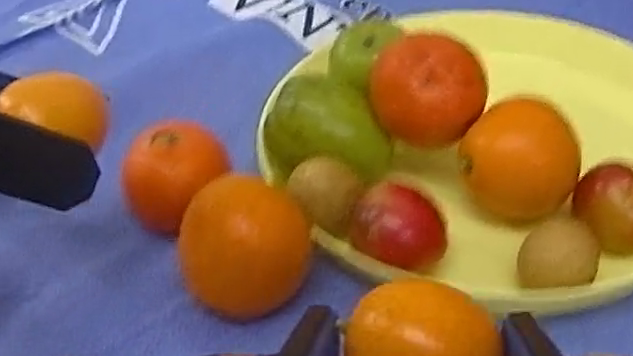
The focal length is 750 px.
Were the wrist camera rolled upside down about its lens axis, would the orange at column 244, row 251 show up to the left or right of the red apple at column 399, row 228? Answer: right
From the camera's view, the space between the orange at column 244, row 251 and the red apple lies on which side of the red apple, left or right? Answer: left
